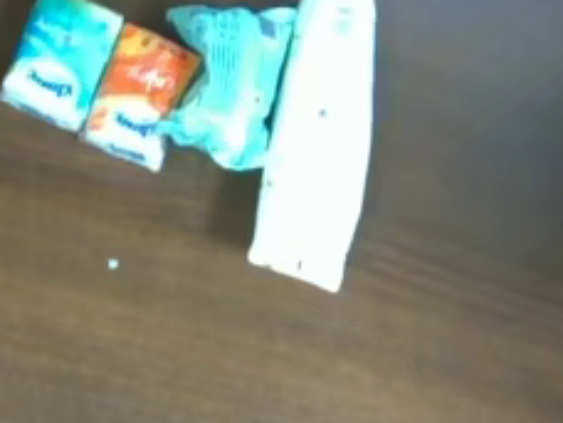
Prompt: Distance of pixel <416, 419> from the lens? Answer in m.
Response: 0.514 meters from the camera.

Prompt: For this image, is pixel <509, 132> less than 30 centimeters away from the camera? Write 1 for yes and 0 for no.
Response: 0

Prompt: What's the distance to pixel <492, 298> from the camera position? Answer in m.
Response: I'd say 0.566 meters.

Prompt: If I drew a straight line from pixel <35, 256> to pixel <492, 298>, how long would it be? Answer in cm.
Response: About 30.1 centimeters apart.

